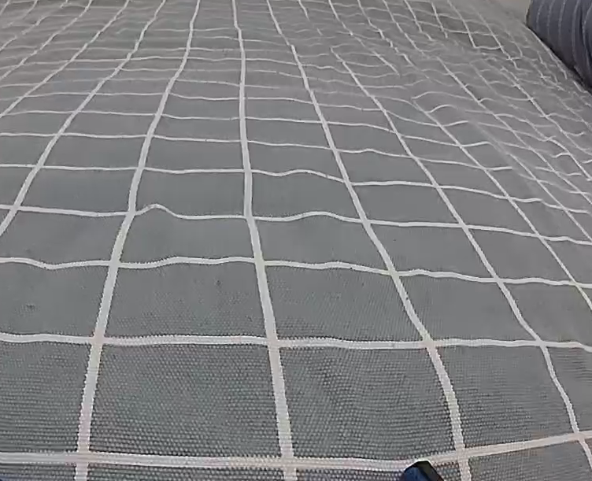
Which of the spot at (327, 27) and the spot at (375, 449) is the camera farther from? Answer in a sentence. Out of the spot at (327, 27) and the spot at (375, 449), the one further from the camera is the spot at (327, 27).
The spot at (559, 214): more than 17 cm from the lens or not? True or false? True.
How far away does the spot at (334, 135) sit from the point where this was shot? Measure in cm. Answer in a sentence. The camera is separated from the spot at (334, 135) by 28.5 cm.
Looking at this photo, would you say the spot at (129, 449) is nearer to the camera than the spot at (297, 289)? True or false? True.
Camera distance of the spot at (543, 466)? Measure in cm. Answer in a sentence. From where the picture was taken, the spot at (543, 466) is about 11.6 cm away.
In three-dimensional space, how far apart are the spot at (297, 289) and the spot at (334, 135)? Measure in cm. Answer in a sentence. The distance of the spot at (297, 289) from the spot at (334, 135) is about 15.1 cm.
